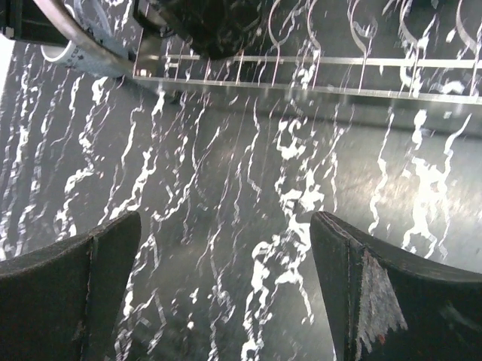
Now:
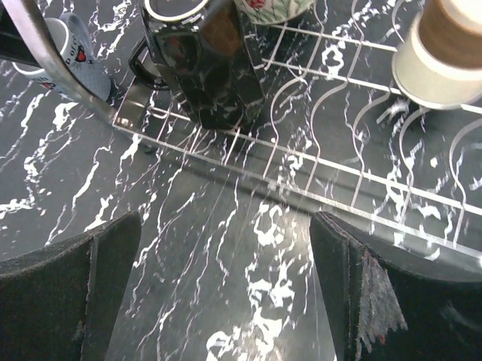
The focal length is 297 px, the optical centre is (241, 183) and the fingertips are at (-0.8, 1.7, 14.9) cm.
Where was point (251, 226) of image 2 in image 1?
[274, 145]
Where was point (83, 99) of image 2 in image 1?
[110, 64]
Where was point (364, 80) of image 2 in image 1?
out of view
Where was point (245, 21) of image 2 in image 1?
out of view
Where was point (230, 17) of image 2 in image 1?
out of view
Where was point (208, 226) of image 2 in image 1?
[236, 153]
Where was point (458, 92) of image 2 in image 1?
out of view
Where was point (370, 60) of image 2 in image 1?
out of view
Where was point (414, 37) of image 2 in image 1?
out of view
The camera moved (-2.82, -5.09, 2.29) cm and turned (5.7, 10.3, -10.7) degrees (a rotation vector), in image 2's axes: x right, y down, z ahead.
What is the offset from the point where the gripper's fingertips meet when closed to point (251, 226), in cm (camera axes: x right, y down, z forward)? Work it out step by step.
Match in image 1: (274, 145)
Lens distortion: small
With the camera's turn undone = (274, 145) rotated by (-5.7, -10.3, 10.7) degrees = (224, 177)
Parallax in y = 177 - 226 = -49 px
Pixels from centre = 177 - 183 = -6 px
Depth = (focal length * move down - pixels from centre * move ahead) / parallax = (297 * (-5.09) - (-6) * 2.29) / (-49) = (-1511.73 - (-13.74)) / (-49) = -1497.99 / (-49) = 30.6 cm
Right of the camera = (x - centre x) * depth / focal length = (251 - 241) * 30.6 / 297 = 1.0 cm
Down from the camera = (y - centre y) * depth / focal length = (226 - 183) * 30.6 / 297 = 4.4 cm
Offset = (right, down, depth) - fingertips = (1.0, 4.4, 30.6) - (-0.8, 1.7, 14.9) = (1.8, 2.7, 15.7) cm
Between the fingers? no
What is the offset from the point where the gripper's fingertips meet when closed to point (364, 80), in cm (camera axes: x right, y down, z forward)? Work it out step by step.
Match in image 1: out of view, so can't triangulate
Depth: about 31.2 cm
Right of the camera = (x - centre x) * depth / focal length = (364 - 241) * 31.2 / 297 = 12.9 cm
Down from the camera = (y - centre y) * depth / focal length = (80 - 183) * 31.2 / 297 = -10.8 cm
Offset = (right, down, depth) - fingertips = (12.9, -10.8, 31.2) - (-0.8, 1.7, 14.9) = (13.7, -12.5, 16.3) cm
Between the fingers? no
